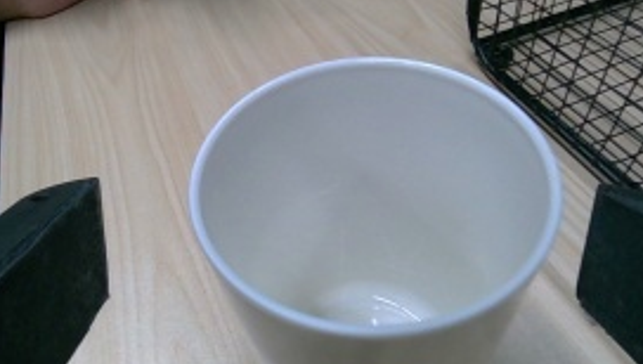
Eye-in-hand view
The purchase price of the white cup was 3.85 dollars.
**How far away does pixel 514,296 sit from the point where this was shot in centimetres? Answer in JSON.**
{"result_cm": 8.7}

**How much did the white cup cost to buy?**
The white cup cost 3.85 dollars.

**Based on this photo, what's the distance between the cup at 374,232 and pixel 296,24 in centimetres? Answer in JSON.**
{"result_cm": 20.6}

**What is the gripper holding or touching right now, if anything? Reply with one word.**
Nothing

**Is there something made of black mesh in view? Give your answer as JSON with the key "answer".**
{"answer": "yes"}

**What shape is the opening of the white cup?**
Round

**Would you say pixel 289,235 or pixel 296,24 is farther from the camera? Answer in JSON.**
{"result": "pixel 296,24"}

